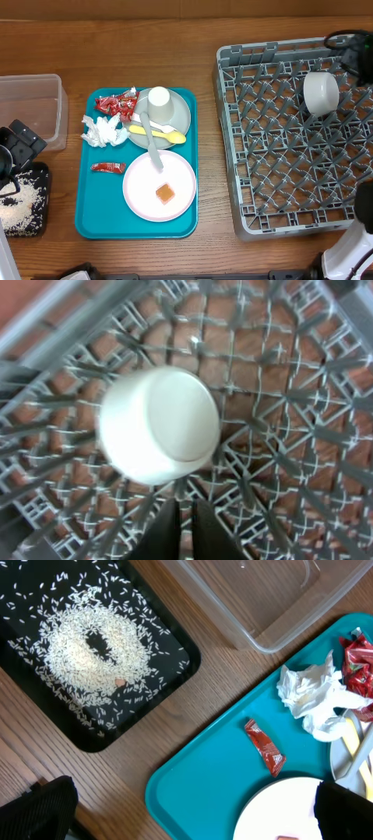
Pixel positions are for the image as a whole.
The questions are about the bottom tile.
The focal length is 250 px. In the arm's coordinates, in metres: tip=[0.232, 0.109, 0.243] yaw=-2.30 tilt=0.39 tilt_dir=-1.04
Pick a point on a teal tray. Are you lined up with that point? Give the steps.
Teal tray: pixel (204, 763)
Spot straight below the gripper: (172, 709)
Error right in the image ≈ 0.043 m
Error up in the image ≈ -0.075 m
Image right, in the arm's axes = (cos(yaw), sin(yaw)) = (cos(-2.30), sin(-2.30)) = (-0.666, -0.746)
Image up, in the arm's axes = (-sin(yaw), cos(yaw)) = (0.746, -0.666)
Move = error right × image right + error up × image up = 0.043 × (-0.666, -0.746) + (-0.075) × (0.746, -0.666) = (-0.085, 0.018) m
Target = tip + move = (0.232, 0.109) + (-0.085, 0.018) = (0.147, 0.127) m
Distance to move = √((-0.085)² + 0.018²) = 0.087 m
Lined up (within 0.02 m)? 0.087 ≥ 0.02, so no
